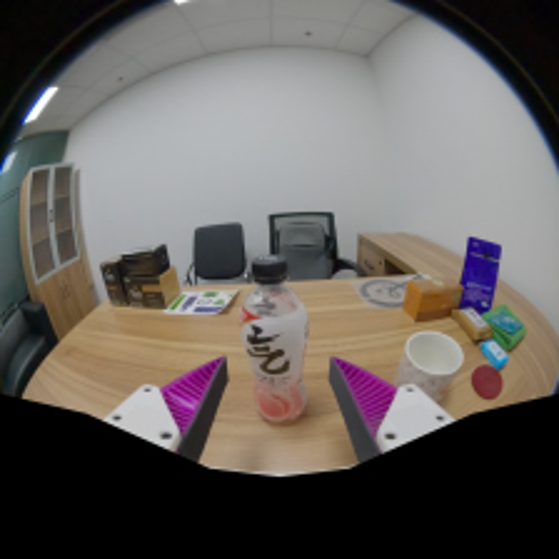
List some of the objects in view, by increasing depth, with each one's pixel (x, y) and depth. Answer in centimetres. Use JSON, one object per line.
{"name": "plastic beverage bottle", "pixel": [273, 318], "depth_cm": 17.8}
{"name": "white mug", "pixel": [430, 360], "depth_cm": 25.4}
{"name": "orange-brown box", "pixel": [422, 300], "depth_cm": 39.8}
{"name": "black and brown box", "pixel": [111, 270], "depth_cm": 51.4}
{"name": "black and brown box", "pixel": [153, 290], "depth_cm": 52.4}
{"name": "wooden cabinet", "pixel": [373, 258], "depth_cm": 113.7}
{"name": "black office chair", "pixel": [308, 240], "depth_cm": 121.5}
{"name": "black office chair", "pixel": [218, 253], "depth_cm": 146.6}

